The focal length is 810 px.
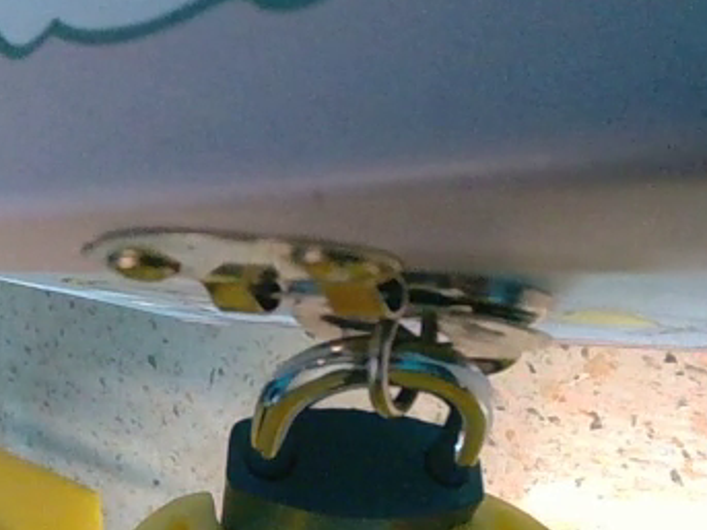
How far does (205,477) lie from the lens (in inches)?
9.14

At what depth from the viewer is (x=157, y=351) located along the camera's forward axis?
234mm

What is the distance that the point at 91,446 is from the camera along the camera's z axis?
0.265 meters

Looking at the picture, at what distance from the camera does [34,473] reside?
0.118 metres

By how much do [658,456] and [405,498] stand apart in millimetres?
89

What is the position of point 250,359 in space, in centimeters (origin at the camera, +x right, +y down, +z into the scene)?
(-2.7, 2.5, 21.1)

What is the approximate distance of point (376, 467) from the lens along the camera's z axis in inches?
3.24

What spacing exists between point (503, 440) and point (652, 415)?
1.27 inches

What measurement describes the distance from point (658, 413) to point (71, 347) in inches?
7.26

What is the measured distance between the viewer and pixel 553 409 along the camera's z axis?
0.532ft

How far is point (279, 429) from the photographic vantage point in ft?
0.250

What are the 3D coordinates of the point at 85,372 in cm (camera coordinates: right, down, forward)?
(-8.6, 3.5, 25.8)

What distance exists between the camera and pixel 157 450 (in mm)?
244

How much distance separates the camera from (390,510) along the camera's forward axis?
79mm

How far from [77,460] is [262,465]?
0.707 ft

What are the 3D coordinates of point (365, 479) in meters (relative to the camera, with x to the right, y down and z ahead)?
(0.001, 0.021, 0.081)
